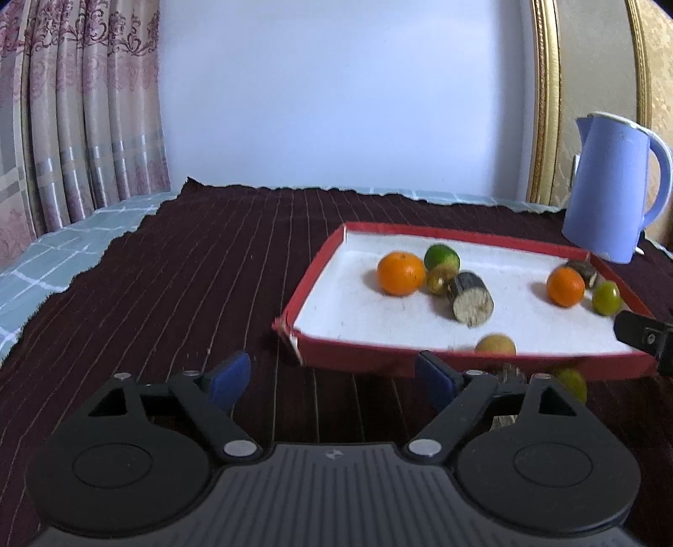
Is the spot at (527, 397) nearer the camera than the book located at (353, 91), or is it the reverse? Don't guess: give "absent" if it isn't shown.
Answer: absent
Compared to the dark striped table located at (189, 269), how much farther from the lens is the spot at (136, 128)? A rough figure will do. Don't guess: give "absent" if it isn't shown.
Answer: approx. 55 centimeters
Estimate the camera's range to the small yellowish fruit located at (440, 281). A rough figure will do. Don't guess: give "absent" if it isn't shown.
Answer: approx. 26 centimeters
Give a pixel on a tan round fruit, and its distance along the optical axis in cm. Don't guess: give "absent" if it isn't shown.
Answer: (495, 345), 17 centimeters
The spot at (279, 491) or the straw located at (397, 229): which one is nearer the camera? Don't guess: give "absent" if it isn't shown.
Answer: absent
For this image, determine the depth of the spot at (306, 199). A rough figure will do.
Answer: approx. 54 centimeters
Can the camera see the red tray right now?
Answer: yes
